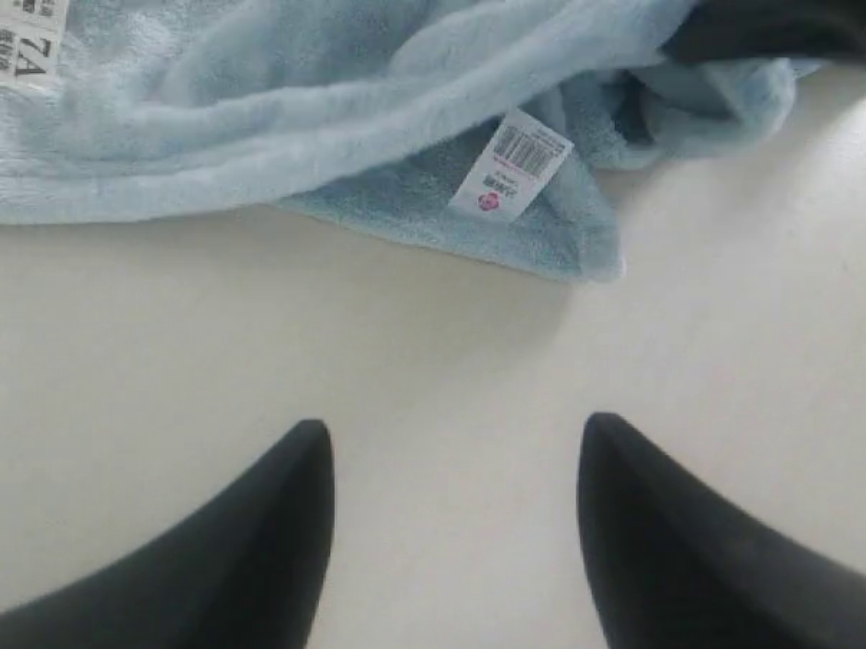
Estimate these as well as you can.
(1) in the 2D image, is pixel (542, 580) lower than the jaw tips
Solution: yes
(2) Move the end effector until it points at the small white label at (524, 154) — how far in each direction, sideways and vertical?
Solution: 23 millimetres right, 35 millimetres up
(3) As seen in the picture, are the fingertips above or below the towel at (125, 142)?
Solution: below
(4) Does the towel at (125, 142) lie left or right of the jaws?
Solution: left
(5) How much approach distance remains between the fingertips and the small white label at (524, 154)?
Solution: roughly 161 millimetres
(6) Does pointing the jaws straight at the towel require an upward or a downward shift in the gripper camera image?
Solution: up
